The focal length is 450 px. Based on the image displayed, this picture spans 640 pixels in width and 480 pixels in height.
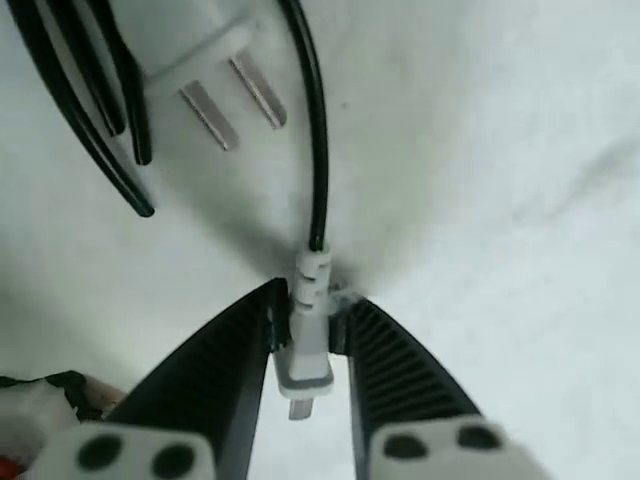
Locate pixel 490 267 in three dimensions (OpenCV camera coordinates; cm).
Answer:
(4.2, 0.8, 10.8)

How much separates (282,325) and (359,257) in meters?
0.027

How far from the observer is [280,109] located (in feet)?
0.311

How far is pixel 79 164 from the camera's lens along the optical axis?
0.113m

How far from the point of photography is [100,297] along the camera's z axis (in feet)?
0.465

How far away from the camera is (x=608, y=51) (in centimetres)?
7.8

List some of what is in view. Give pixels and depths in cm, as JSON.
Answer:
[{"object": "small white two-prong plug", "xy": [303, 346], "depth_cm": 11.8}]

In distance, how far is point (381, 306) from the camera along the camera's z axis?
122 mm

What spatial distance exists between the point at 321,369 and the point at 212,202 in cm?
5.3

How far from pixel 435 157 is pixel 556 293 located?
0.047m

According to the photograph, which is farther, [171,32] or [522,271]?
[522,271]

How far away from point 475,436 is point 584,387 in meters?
0.069

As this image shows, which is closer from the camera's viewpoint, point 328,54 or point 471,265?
point 328,54

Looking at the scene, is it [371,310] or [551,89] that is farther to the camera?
[371,310]

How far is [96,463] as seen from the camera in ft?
0.227

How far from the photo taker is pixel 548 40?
79mm

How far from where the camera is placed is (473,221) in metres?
0.102

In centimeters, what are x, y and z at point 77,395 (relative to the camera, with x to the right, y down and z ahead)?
(-9.2, 6.3, 17.7)
